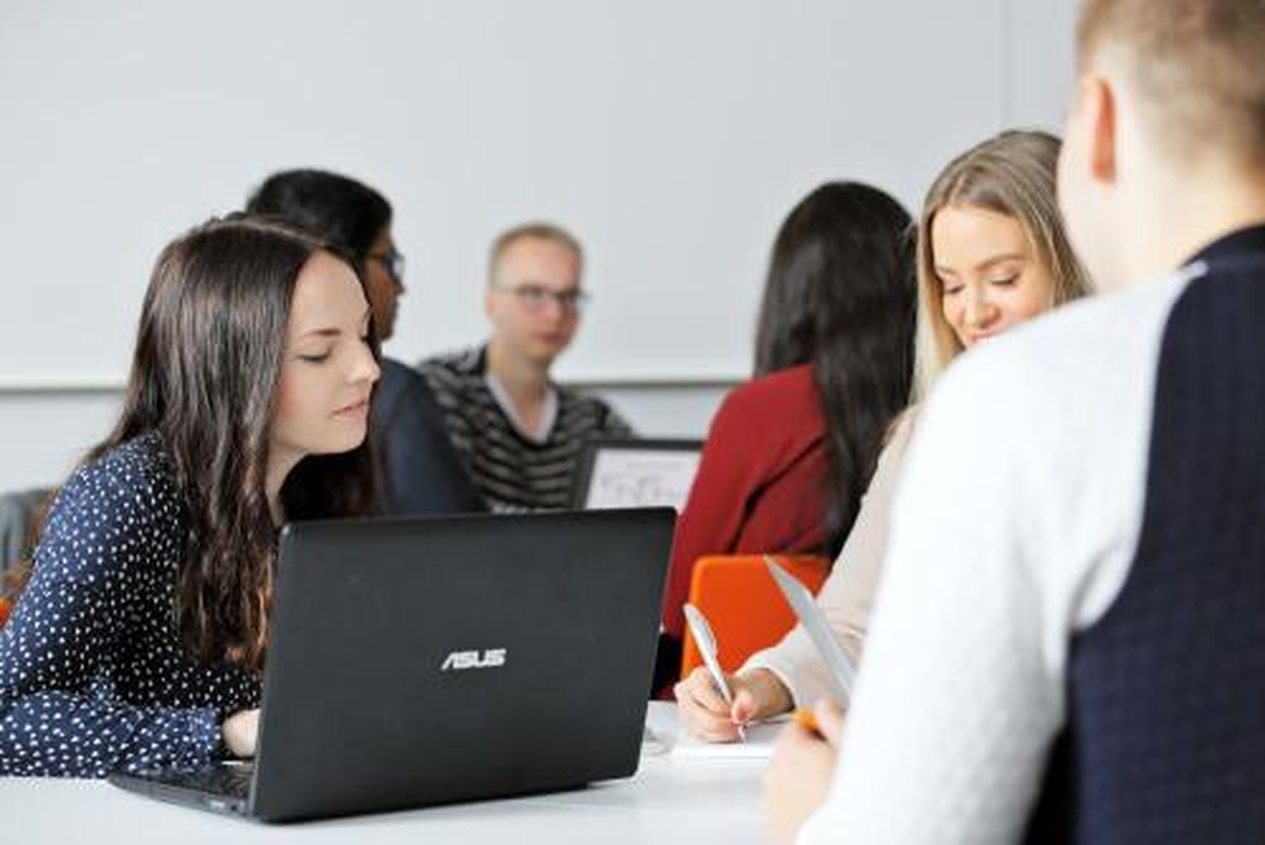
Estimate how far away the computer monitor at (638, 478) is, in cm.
424.6
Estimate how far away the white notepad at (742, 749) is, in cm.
226.2
